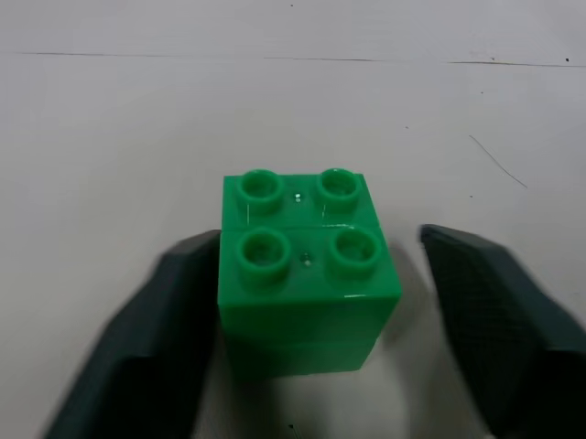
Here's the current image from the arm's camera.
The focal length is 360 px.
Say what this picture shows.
A green toy building block with round studs sits on a pale surface between two blurry dark gripper fingers.
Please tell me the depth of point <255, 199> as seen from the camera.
3.1 inches
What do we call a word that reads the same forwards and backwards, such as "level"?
It is called a palindrome.
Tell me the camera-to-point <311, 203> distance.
3.3 inches
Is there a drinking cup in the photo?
No, there isn't one.
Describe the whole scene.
A shiny green toy brick with four round studs on top stands on a whitish surface marked with a few dark specks, a scratch and a thin line. Two out-of-focus black gripper fingers reach in from the bottom of the view, one on each side of the brick.
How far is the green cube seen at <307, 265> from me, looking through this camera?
2.9 inches
